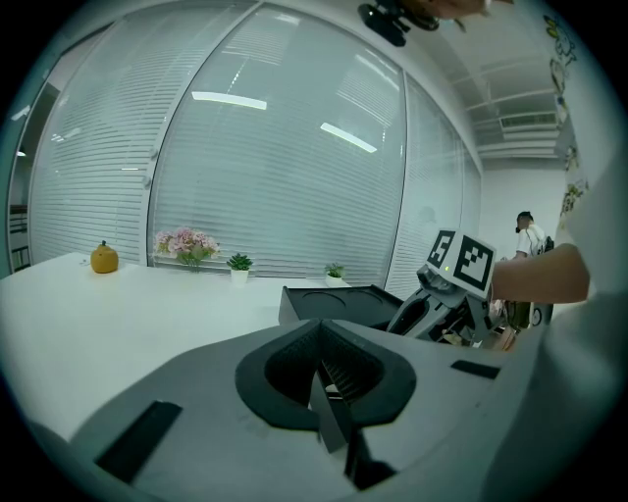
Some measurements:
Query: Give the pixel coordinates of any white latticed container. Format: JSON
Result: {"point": null}
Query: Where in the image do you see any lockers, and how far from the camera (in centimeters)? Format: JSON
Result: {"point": null, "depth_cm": null}
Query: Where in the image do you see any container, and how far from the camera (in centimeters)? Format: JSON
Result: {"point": [334, 300], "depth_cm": 29.2}
